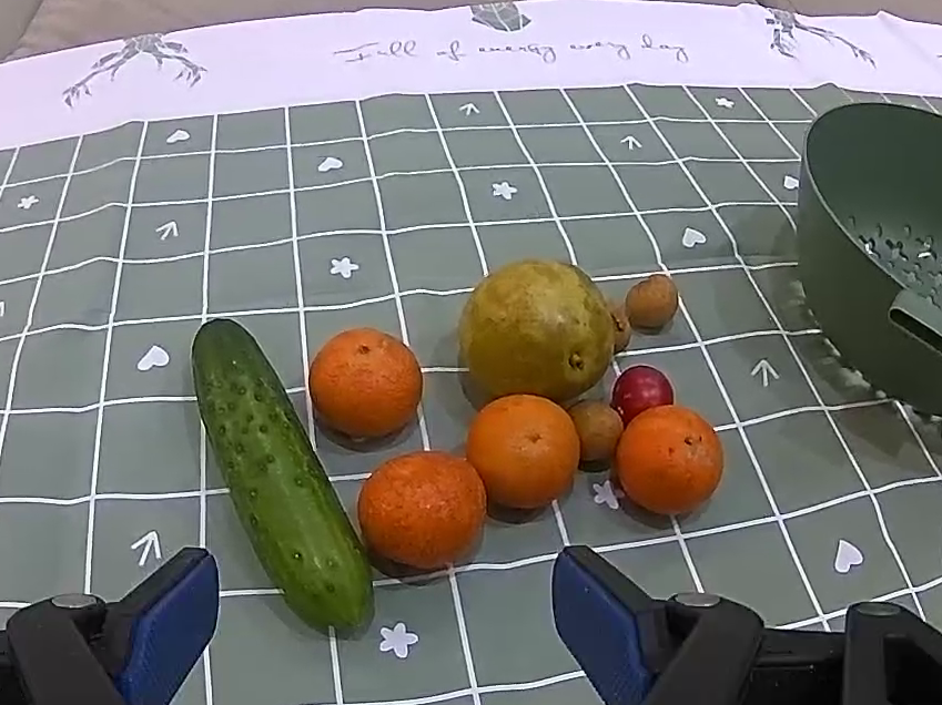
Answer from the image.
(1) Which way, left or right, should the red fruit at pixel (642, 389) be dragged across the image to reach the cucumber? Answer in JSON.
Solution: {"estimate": "left"}
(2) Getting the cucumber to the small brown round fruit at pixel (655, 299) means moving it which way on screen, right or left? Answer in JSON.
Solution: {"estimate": "right"}
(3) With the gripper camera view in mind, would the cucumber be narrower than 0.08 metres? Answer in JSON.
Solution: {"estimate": true}
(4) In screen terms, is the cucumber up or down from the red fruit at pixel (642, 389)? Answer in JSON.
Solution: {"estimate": "down"}
